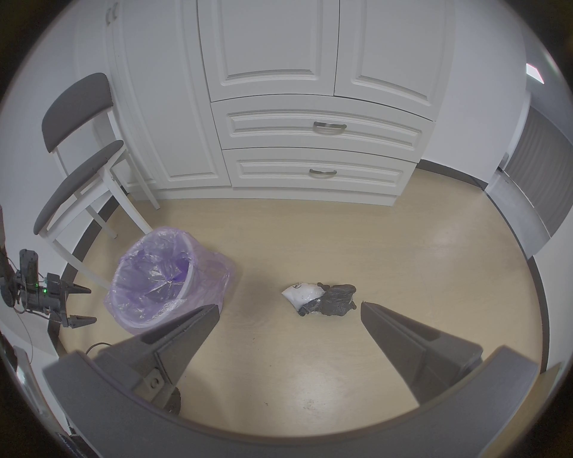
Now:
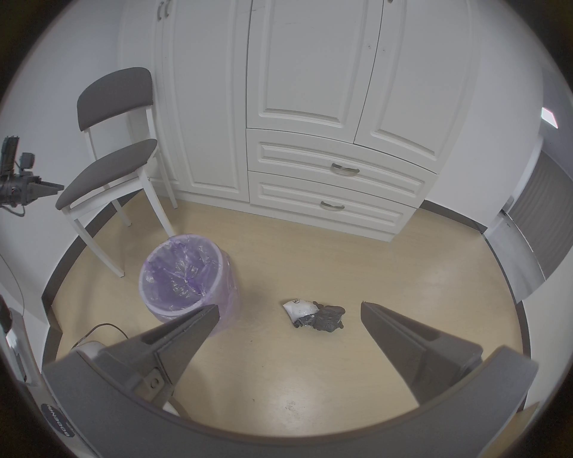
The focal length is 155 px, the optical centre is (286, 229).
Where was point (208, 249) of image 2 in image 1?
[180, 240]
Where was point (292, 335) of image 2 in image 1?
[299, 324]
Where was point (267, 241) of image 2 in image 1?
[257, 224]
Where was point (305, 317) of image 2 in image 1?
[310, 303]
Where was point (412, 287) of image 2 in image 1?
[424, 251]
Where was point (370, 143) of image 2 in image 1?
[353, 93]
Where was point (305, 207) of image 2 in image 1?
[293, 180]
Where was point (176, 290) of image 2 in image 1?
[158, 295]
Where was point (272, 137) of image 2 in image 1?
[240, 105]
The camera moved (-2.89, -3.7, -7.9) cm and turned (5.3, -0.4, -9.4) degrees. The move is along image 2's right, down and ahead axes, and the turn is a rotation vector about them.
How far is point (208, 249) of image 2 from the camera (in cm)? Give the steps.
Same point in image 1: (180, 240)
Lens distortion: too large to triangulate
Depth by eye ≈ 37.5 cm
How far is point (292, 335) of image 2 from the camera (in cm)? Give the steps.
Same point in image 1: (299, 324)
Lens distortion: too large to triangulate
Depth by eye ≈ 45.3 cm
